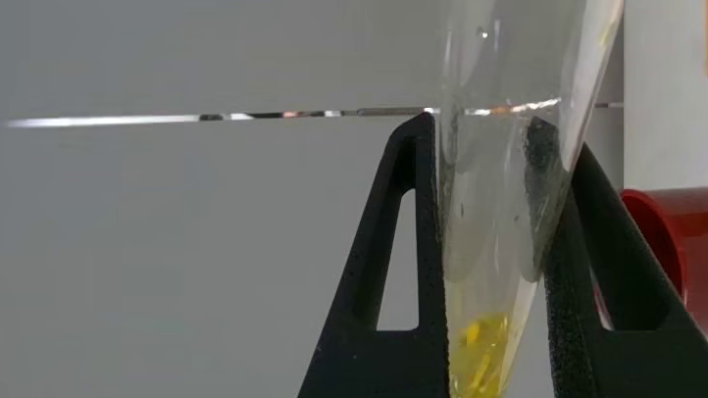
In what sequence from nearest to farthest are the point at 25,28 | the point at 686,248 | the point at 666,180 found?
the point at 686,248 < the point at 25,28 < the point at 666,180

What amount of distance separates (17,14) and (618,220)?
37.5 centimetres

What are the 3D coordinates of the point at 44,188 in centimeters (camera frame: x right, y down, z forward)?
(-17.8, -0.7, 39.1)

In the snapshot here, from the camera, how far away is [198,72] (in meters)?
0.396

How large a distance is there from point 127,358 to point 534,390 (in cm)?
28.6

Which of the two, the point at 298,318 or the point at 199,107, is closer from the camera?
the point at 199,107

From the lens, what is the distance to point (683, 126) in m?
0.386

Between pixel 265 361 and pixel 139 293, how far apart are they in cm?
9.1

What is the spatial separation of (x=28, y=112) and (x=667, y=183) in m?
0.400

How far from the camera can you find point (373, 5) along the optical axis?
409mm

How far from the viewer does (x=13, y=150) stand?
38.4 cm

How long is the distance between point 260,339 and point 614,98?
307mm

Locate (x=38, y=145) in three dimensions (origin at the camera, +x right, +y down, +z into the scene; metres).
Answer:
(-0.180, -0.032, 0.386)

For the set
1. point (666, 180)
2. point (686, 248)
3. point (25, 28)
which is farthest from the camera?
point (666, 180)

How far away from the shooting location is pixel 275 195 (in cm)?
41.8

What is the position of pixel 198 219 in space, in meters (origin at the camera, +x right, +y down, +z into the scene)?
(-0.095, 0.012, 0.411)

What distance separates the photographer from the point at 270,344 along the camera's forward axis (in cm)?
43.4

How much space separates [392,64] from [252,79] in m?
0.092

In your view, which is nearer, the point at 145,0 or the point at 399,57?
the point at 145,0

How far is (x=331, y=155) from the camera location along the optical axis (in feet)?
1.380

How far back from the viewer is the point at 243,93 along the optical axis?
40.3 cm

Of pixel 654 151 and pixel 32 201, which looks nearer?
pixel 32 201

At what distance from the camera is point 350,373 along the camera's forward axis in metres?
0.078
